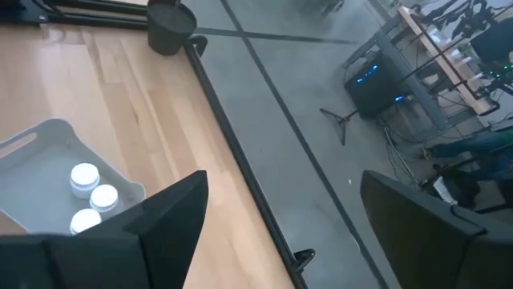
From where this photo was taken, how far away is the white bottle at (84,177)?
39.9 cm.
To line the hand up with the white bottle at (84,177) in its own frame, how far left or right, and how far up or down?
Left by 27.5 cm; down by 13.4 cm.
